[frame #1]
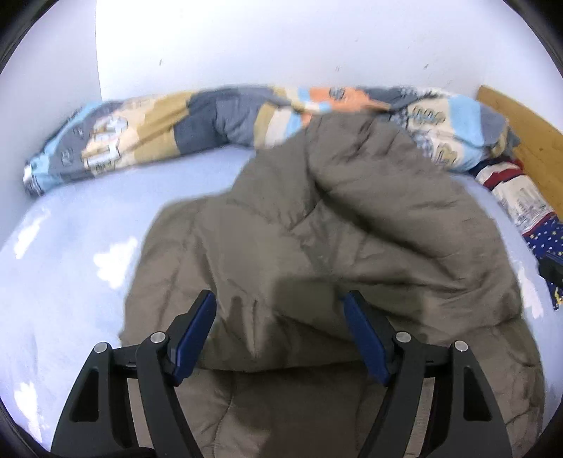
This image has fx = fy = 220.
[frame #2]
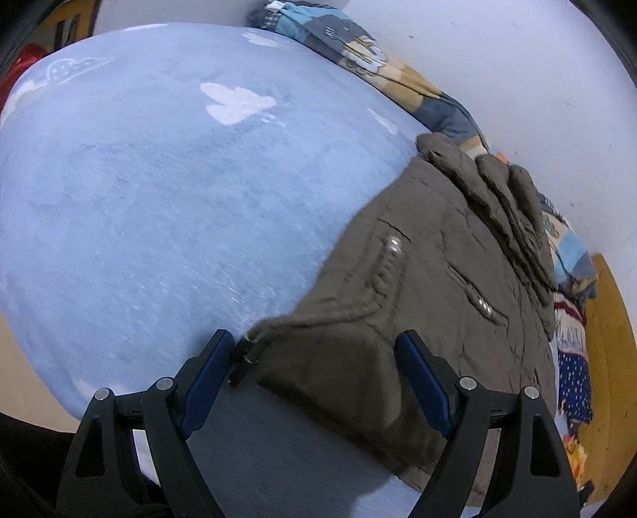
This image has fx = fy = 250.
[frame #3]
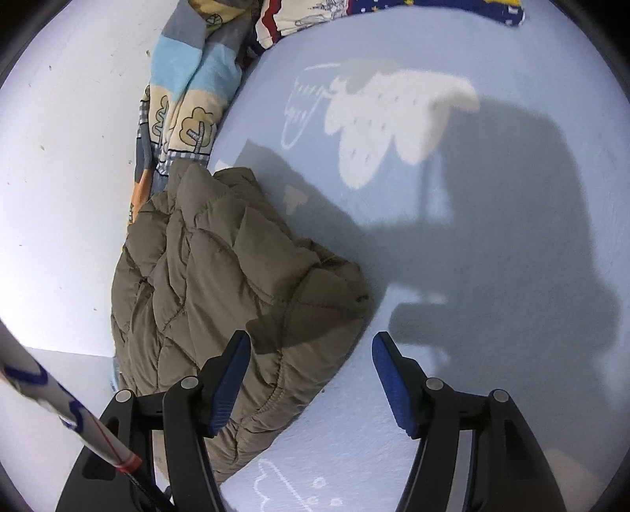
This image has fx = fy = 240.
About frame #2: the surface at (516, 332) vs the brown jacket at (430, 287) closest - the brown jacket at (430, 287)
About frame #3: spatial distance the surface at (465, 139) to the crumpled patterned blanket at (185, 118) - 47.8 centimeters
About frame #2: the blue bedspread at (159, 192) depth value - 12.3 centimeters
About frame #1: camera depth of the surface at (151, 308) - 12.9 centimeters
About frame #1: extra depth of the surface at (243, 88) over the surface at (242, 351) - 28.2 centimeters
